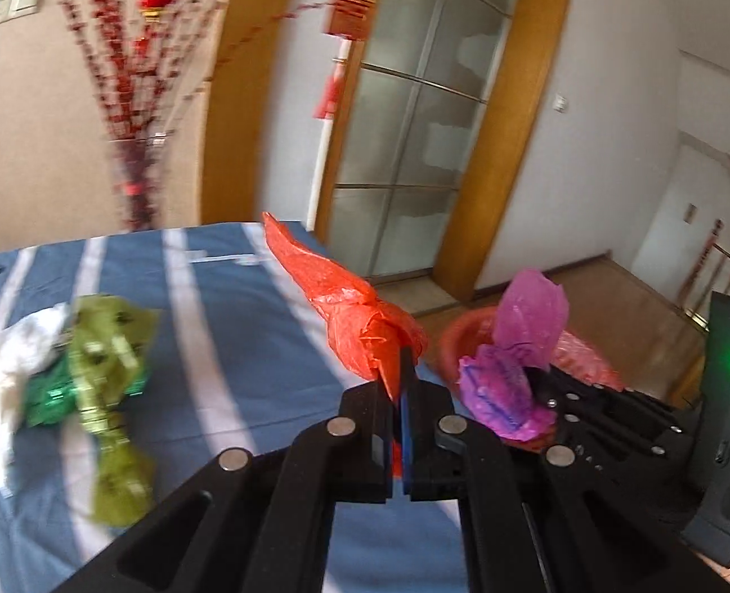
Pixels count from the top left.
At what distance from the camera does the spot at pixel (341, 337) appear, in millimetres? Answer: 141
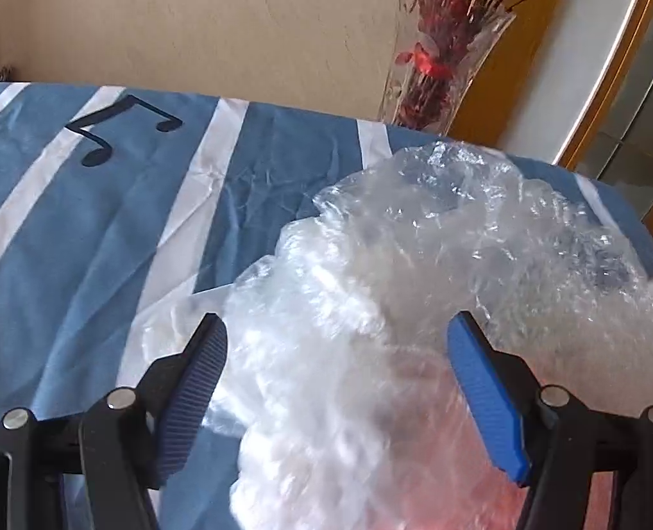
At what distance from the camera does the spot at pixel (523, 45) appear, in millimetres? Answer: 598
